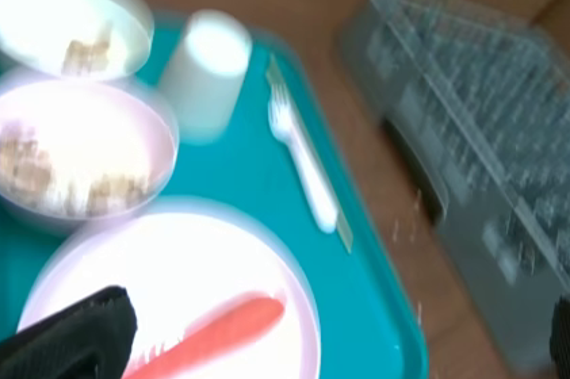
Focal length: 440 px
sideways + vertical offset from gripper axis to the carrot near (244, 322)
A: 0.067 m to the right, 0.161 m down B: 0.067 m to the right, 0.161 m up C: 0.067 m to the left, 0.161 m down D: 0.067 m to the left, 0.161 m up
C: 0.067 m to the left, 0.161 m down
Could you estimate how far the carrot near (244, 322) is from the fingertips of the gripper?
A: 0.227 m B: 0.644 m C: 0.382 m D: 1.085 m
A: 0.227 m
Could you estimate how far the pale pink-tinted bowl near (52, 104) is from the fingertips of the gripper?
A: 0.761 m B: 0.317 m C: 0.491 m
B: 0.317 m
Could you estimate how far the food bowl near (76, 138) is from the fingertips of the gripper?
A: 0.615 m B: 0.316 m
B: 0.316 m
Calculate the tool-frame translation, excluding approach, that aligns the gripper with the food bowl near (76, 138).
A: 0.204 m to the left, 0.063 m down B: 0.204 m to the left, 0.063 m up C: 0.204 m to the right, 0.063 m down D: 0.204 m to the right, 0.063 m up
A: 0.204 m to the left, 0.063 m down
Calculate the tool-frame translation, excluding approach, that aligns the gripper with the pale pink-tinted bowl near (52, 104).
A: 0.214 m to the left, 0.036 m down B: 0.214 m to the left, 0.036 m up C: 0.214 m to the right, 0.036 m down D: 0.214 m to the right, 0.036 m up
A: 0.214 m to the left, 0.036 m down
